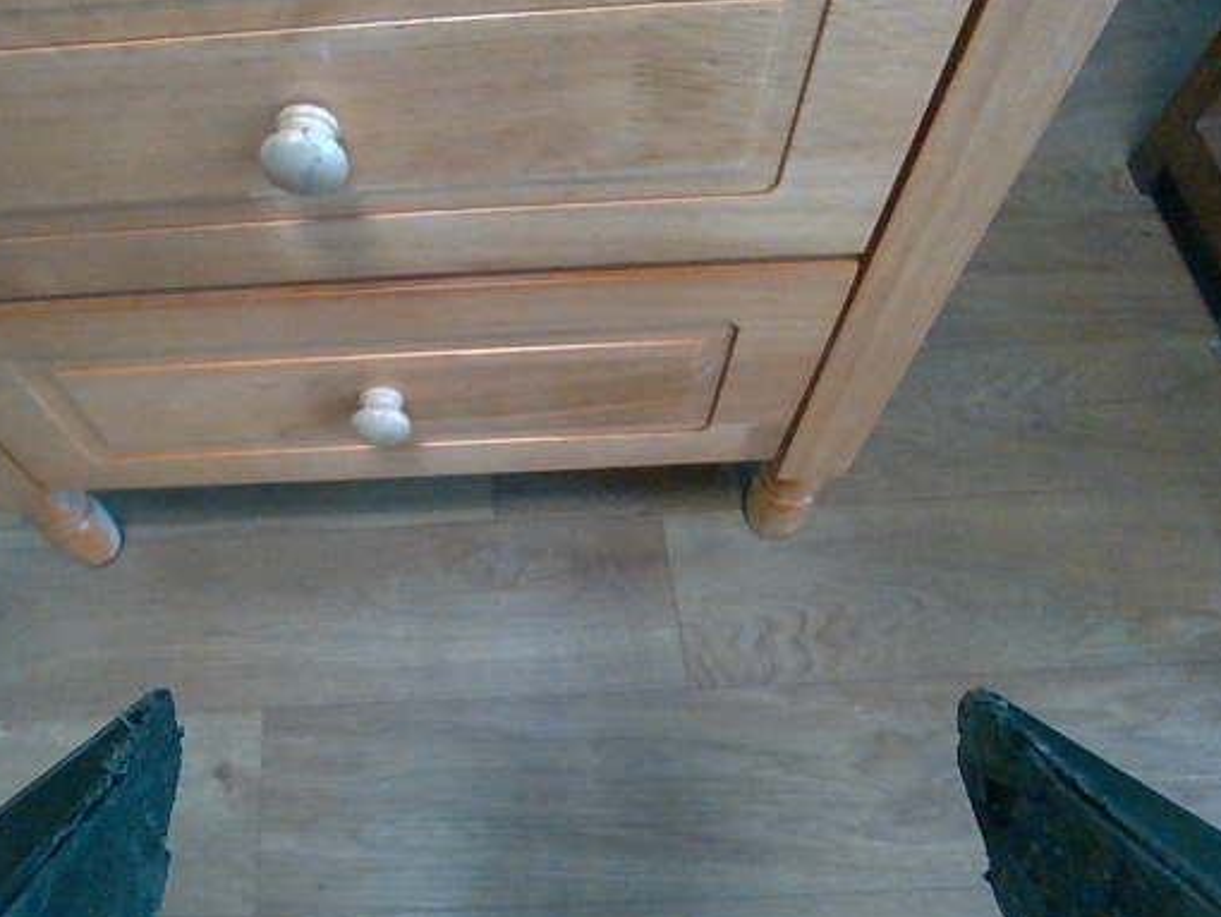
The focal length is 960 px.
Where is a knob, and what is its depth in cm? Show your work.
Position in the image: (305, 156)
Edges: (304, 106), (304, 195)
Size in pixels = 195 - 106 = 89 px
Actual size ≈ 2.5 cm
Depth = focal length · actual size / size in pixels = 960 · 2.5 / 89 = 27.0 cm
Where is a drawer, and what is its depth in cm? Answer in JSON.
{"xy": [606, 369], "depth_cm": 39.9}
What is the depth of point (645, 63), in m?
0.27
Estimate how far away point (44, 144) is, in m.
0.29
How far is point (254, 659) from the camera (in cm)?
55.7
